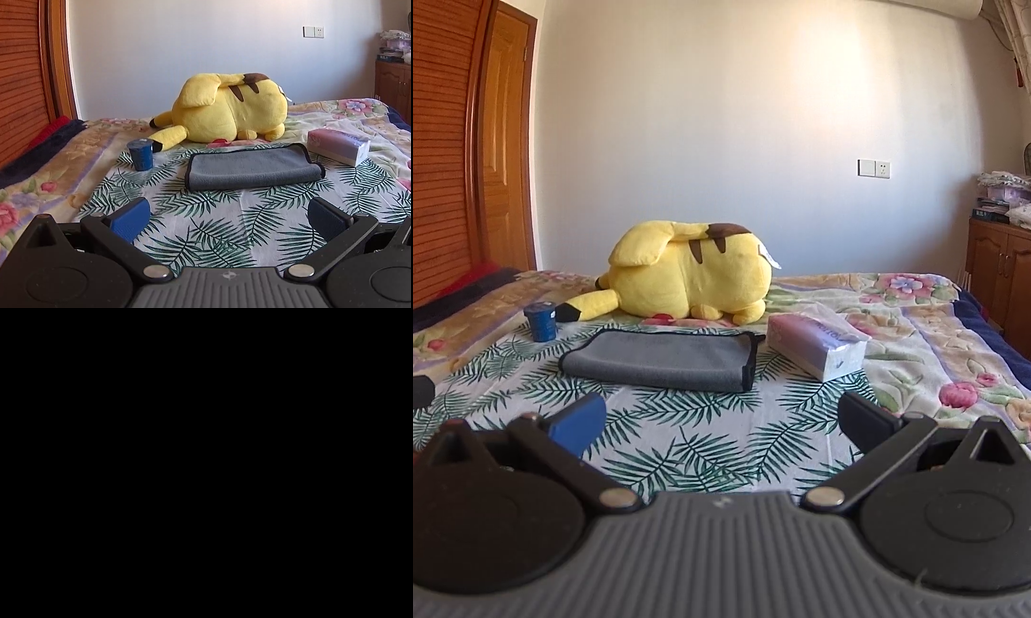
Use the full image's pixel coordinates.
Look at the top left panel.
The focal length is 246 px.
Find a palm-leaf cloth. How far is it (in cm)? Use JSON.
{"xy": [228, 227], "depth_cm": 37.9}
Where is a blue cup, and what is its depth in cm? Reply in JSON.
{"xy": [141, 156], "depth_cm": 56.4}
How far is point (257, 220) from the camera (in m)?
0.392
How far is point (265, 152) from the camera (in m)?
0.629
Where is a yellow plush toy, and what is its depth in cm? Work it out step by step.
Pixel: (231, 118)
Edge pixels: (216, 73), (221, 140)
Apparent size = √((221 − 216)² + (140 − 73)²) = 67 px
Physical size ≈ 22.0 cm
Distance from the camera = focal length × physical size ÷ apparent size = 246 × 22.0 ÷ 67 = 80.8 cm
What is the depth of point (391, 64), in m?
1.507
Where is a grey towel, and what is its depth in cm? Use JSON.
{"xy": [255, 169], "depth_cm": 54.3}
